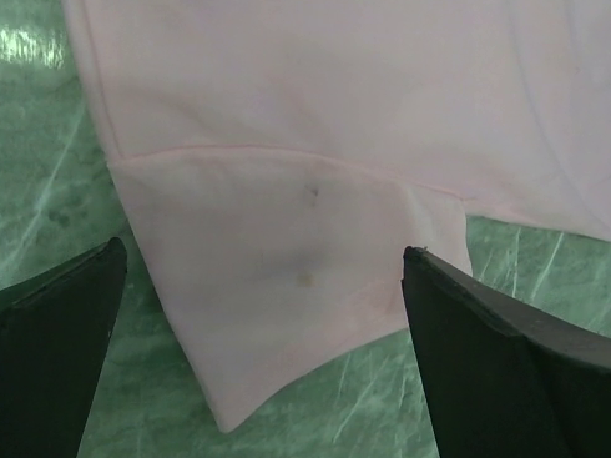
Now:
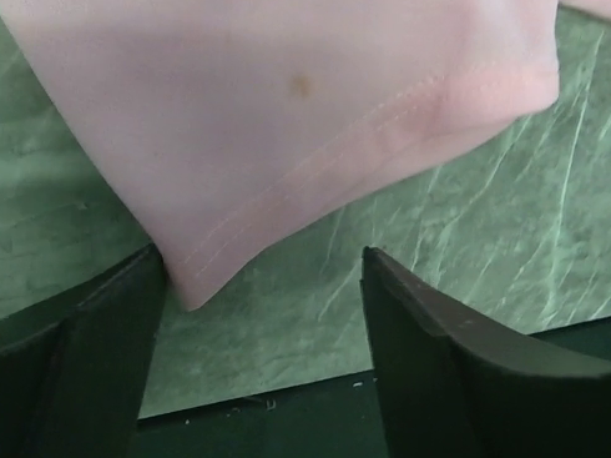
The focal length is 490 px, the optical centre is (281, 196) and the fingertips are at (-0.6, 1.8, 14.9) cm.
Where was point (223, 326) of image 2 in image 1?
[267, 447]
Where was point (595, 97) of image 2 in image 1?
[522, 270]
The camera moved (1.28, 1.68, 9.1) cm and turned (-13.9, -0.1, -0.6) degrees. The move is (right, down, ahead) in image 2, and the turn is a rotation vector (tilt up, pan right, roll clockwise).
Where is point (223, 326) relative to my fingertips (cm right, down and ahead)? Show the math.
In image 1: (267, 447)
Lens distortion: small
With the camera's turn undone = (267, 447) rotated by (13.9, 0.1, 0.6) degrees = (267, 311)
Shift in x = 267 − 223 = 44 px
Pixels from centre = 267 − 281 = -14 px
Depth = (focal length × move right − pixels from centre × move ahead) / shift = (490 × 1.28 − (-14) × 9.1) / 44 = (627.2 − (-127.4)) / 44 = 754.6 / 44 = 17.2 cm
Right of the camera = (x − centre x) × depth / focal length = (223 − 281) × 17.2 / 490 = -2.0 cm
Down from the camera = (y − centre y) × depth / focal length = (326 − 196) × 17.2 / 490 = 4.6 cm
From the fingertips = (right, down, depth) − fingertips = (-2.0, 4.6, 17.2) − (-0.6, 1.8, 14.9) = (-1.4, 2.8, 2.3) cm
If I closed now, would that point be between the fingertips? no
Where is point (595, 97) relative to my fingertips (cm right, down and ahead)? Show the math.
In image 1: (522, 270)
Lens distortion: small
With the camera's turn undone = (522, 270) rotated by (13.9, 0.1, 0.6) degrees = (521, 153)
Shift in x = 521 − 595 = -74 px
Pixels from centre = 521 − 281 = 240 px
Depth = (focal length × move right − pixels from centre × move ahead) / shift = (490 × 1.28 − 240 × 9.1) / (-74) = (627.2 − 2184) / (-74) = -1556.8 / (-74) = 21.0 cm
Right of the camera ≈ 13.7 cm
Down from the camera ≈ -4.3 cm
From the fingertips = (right, down, depth) − fingertips = (13.7, -4.3, 21.0) − (-0.6, 1.8, 14.9) = (14.3, -6.1, 6.1) cm
If I closed now, would that point be between the fingertips? no
